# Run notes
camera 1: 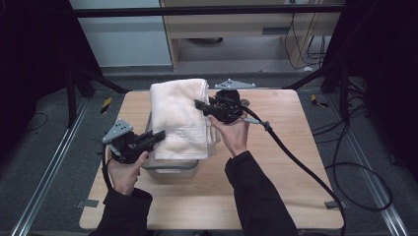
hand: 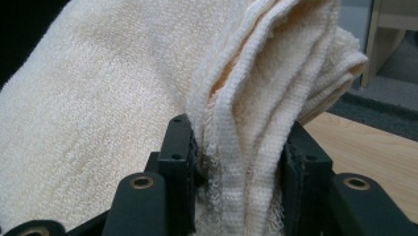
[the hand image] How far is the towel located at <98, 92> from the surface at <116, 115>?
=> The actual distance between the towel located at <98, 92> and the surface at <116, 115> is close to 0.4 inches.
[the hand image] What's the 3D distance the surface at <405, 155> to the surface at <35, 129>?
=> Taking depth into account, the surface at <405, 155> and the surface at <35, 129> are 17.4 inches apart.
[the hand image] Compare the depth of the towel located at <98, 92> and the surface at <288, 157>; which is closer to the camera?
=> The towel located at <98, 92> and the surface at <288, 157> differ in depth, and the closer of them is the surface at <288, 157>.
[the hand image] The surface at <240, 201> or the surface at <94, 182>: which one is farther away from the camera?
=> In terms of distance to the camera, between the surface at <240, 201> and the surface at <94, 182> the larger belongs to the surface at <94, 182>.
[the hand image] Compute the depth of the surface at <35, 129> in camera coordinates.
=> The surface at <35, 129> is at a depth of 4.0 inches.
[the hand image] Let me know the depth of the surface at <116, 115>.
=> Judging by eye, the surface at <116, 115> is 3.8 inches from the camera.
